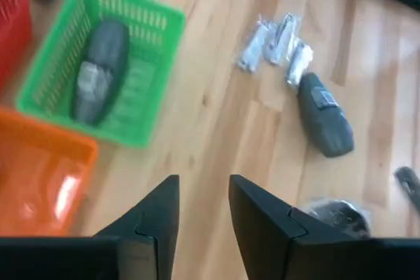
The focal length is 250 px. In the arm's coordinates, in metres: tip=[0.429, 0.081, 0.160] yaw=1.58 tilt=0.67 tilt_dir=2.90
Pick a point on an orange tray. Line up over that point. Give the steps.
Orange tray: pixel (20, 175)
Where the gripper would land: (164, 206)
Error right in the picture: about -0.142 m
Error up in the picture: about 0.026 m
Picture right, in the arm's axes = (cos(yaw), sin(yaw)) = (cos(1.58), sin(1.58)) = (-0.009, 1.000)
Picture up, in the arm's axes = (-sin(yaw), cos(yaw)) = (-1.000, -0.009)
Move = error right * picture right + error up * picture up = -0.142 * (-0.009, 1.000) + 0.026 * (-1.000, -0.009) = (-0.025, -0.142) m
Goal = tip + move = (0.429, 0.081) + (-0.025, -0.142) = (0.404, -0.061) m
Distance to move = sqrt((-0.025)^2 + (-0.142)^2) = 0.144 m
Lined up to begin with (within 0.02 m)? 0.144 >= 0.02, so no
